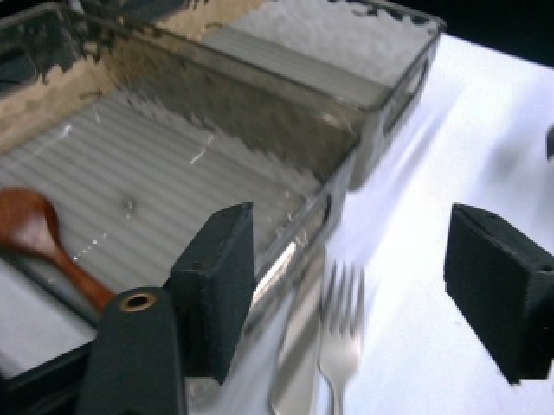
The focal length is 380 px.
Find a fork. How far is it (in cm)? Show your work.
Pixel: (341, 305)
Opposite edges: (321, 338), (361, 339)
Size in the image = sqrt((361 - 321)^2 + (339 - 338)^2) = 40 px
Real size ≈ 2.3 cm
Distance from the camera = focal length * real size / size in the image = 380 * 2.3 / 40 = 21.8 cm
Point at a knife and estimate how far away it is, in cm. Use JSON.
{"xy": [295, 384], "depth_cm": 19.3}
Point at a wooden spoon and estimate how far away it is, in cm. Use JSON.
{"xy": [14, 218], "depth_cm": 22.9}
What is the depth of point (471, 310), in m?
0.089
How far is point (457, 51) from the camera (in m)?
0.430
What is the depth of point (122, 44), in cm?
27.1
